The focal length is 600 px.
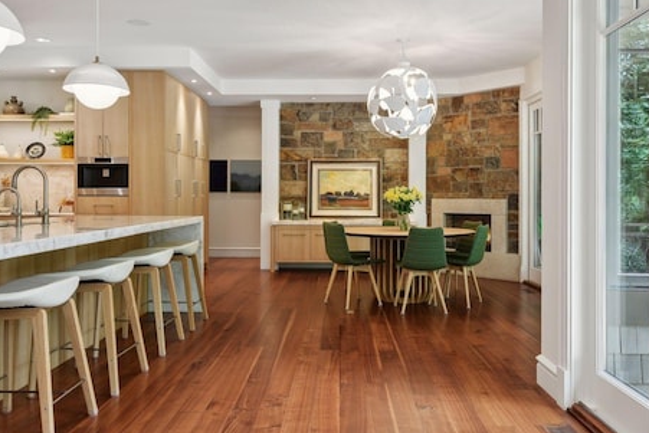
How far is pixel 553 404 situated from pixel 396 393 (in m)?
0.78

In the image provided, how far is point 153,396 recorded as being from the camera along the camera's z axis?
10.2ft

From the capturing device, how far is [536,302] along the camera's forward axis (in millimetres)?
6100

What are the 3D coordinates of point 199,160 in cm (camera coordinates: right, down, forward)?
(-182, -82, 875)

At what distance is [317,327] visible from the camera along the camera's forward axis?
4.85 metres

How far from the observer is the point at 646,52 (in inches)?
91.4

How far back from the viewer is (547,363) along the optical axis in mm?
3158

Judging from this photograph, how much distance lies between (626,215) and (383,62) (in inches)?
201

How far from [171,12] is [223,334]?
295 centimetres

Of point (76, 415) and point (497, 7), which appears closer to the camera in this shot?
point (76, 415)

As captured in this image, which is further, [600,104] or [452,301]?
[452,301]

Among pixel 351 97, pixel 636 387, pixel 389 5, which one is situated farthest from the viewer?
pixel 351 97

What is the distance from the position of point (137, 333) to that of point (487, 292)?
444 cm

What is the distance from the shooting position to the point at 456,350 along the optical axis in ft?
13.4

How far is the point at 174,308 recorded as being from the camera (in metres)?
4.31

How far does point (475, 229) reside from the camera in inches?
247

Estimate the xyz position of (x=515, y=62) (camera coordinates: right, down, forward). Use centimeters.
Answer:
(235, -189, 733)

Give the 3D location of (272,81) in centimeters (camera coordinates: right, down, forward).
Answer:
(-73, -191, 847)

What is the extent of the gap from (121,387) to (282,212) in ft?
19.7

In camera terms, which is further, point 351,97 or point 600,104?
point 351,97

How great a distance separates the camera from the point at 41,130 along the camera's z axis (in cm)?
752

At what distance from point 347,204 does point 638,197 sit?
6.73m

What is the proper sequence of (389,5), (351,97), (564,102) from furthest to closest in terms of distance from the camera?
(351,97) > (389,5) > (564,102)
